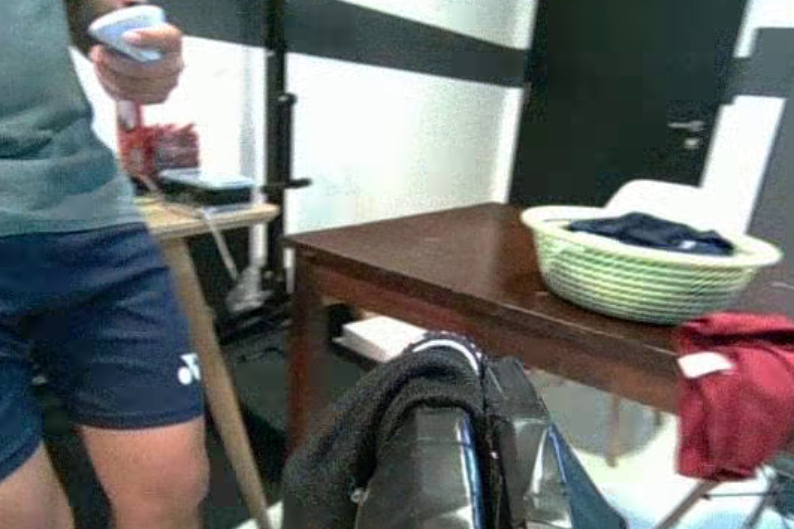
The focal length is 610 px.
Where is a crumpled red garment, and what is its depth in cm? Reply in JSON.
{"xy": [764, 390], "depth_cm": 51.5}
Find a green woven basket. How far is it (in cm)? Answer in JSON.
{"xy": [645, 280], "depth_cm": 60.5}
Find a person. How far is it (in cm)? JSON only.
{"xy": [30, 254], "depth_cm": 54.3}
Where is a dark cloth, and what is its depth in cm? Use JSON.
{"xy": [325, 525], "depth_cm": 9.8}
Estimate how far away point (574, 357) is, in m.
0.64
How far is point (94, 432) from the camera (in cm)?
63.6
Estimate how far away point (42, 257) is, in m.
0.55
